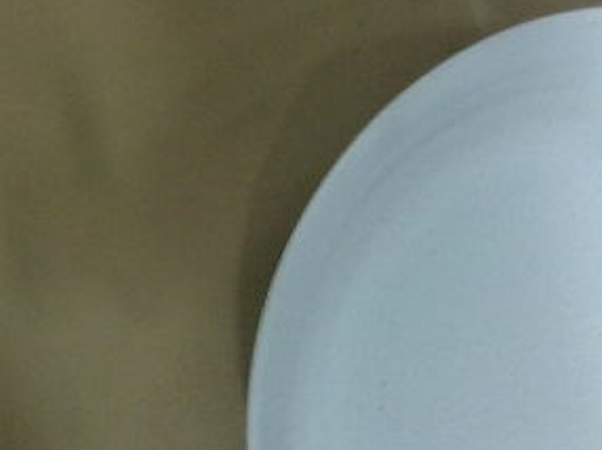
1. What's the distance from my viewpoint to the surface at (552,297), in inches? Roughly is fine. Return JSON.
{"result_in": 11}
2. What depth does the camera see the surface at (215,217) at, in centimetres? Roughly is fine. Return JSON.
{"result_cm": 26}
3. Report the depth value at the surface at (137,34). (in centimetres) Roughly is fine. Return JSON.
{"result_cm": 24}
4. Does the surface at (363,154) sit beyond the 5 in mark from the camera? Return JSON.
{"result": true}
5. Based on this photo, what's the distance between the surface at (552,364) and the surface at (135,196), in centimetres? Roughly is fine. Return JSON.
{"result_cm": 13}
